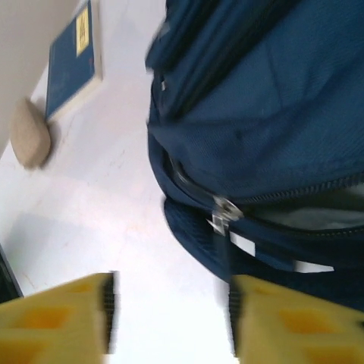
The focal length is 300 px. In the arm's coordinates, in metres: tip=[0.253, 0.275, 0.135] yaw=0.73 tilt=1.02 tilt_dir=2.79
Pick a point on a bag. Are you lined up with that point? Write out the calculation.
Bag: pixel (292, 98)
Going straight down, the gripper lands at: (293, 297)
Error right in the image ≈ 0.031 m
Error up in the image ≈ 0.098 m
Image right, in the arm's axes = (cos(yaw), sin(yaw)) = (cos(0.73), sin(0.73)) = (0.745, 0.667)
Image up, in the arm's axes = (-sin(yaw), cos(yaw)) = (-0.667, 0.745)
Move = error right × image right + error up × image up = 0.031 × (0.745, 0.667) + 0.098 × (-0.667, 0.745) = (-0.042, 0.094) m
New position = tip + move = (0.253, 0.275) + (-0.042, 0.094) = (0.211, 0.369) m
Distance to move = √((-0.042)² + 0.094²) = 0.103 m
Lined up (within 0.02 m)? 0.103 ≥ 0.02, so no
